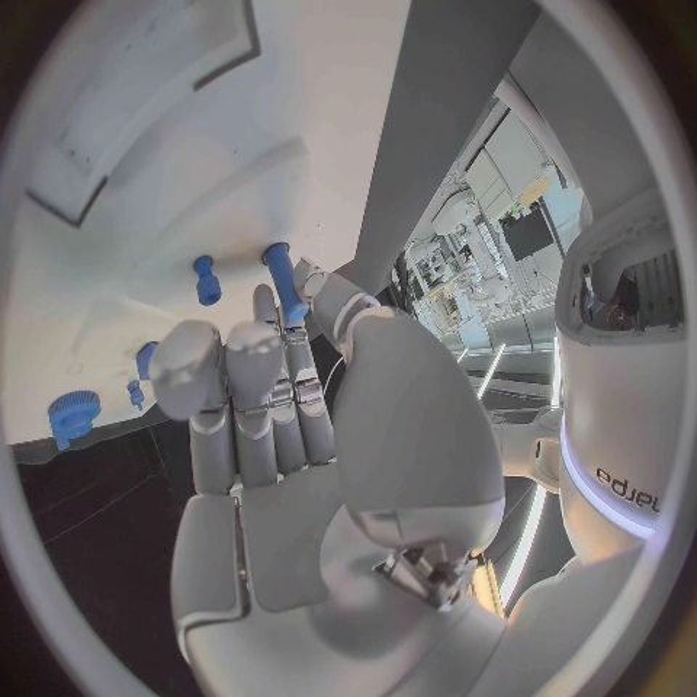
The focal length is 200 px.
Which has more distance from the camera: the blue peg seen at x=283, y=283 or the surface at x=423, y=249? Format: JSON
{"value": "surface at x=423, y=249"}
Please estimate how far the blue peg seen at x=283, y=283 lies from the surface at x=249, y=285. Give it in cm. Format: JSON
{"value_cm": 4.9}
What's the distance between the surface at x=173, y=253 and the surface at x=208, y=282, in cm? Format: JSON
{"value_cm": 2.4}
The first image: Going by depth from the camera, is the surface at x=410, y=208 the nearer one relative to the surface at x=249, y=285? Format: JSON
{"value": false}
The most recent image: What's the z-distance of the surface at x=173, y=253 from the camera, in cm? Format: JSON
{"value_cm": 7.6}
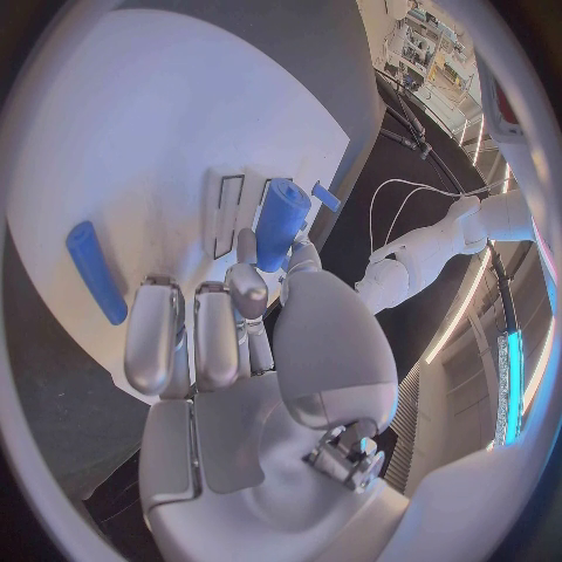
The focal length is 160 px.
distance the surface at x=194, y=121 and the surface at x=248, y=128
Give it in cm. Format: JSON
{"value_cm": 4.0}
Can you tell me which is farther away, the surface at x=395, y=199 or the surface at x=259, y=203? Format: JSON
{"value": "surface at x=395, y=199"}
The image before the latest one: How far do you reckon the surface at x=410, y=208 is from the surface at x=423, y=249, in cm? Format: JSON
{"value_cm": 312.9}
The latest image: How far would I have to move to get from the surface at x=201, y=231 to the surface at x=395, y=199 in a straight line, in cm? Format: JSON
{"value_cm": 72.1}
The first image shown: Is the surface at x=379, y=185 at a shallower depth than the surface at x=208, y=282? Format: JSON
{"value": false}
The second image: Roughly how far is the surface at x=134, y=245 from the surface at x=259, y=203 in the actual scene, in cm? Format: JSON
{"value_cm": 9.4}
